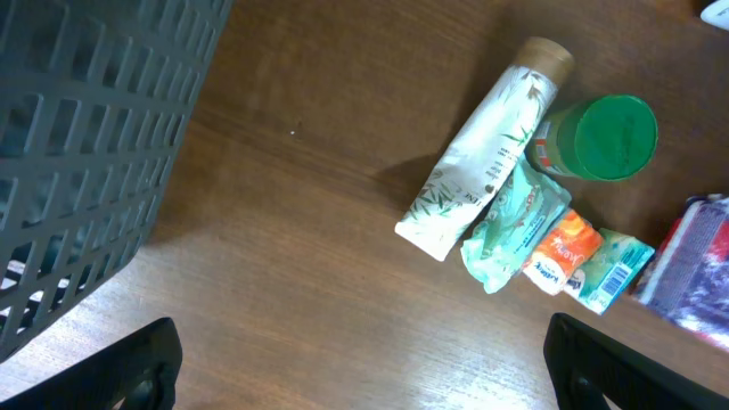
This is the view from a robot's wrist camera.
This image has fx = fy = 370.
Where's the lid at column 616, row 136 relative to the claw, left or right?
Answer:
right
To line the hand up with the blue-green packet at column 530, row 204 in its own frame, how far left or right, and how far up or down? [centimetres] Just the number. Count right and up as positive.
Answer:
(+14.7, -7.1)
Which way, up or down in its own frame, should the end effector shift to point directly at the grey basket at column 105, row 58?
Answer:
up
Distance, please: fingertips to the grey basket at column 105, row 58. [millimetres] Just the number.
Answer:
177
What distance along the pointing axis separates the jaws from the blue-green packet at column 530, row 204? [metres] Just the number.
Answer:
0.225
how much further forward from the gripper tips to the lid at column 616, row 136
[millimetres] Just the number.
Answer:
205
